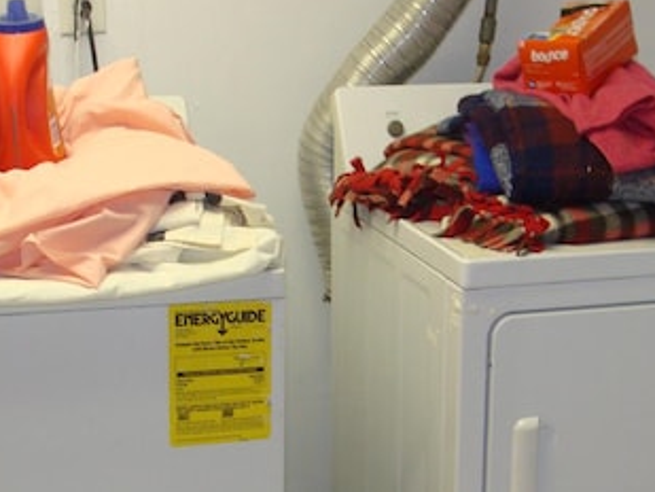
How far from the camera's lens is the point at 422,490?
204 cm

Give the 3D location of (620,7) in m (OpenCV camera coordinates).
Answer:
(0.44, -0.36, 2.10)

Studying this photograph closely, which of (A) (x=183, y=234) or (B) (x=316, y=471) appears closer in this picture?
(A) (x=183, y=234)

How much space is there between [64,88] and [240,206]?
1.63ft

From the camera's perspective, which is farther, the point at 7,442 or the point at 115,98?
the point at 115,98

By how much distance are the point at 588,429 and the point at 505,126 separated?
1.47 feet

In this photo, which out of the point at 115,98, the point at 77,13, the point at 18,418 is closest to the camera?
the point at 18,418

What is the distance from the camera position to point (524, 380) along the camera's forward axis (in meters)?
1.89

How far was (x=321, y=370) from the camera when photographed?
265cm

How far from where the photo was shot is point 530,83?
7.09 feet

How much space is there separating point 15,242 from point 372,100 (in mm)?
928

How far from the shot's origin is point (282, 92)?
8.31ft

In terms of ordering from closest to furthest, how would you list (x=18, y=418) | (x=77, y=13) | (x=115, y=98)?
1. (x=18, y=418)
2. (x=115, y=98)
3. (x=77, y=13)

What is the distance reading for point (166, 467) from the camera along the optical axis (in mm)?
1590

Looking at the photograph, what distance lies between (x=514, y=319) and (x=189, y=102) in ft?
2.84

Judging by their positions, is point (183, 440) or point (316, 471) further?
point (316, 471)

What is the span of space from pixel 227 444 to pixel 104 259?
256 millimetres

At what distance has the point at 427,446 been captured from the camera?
2.01 m

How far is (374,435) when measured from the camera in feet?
7.39

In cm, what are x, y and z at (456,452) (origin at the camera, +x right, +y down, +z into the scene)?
(18, 29, 190)

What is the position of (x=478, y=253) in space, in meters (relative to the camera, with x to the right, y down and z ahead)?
(0.21, 0.01, 1.88)

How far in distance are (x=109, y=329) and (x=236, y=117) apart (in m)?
1.03

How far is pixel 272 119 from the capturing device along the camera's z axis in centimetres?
253
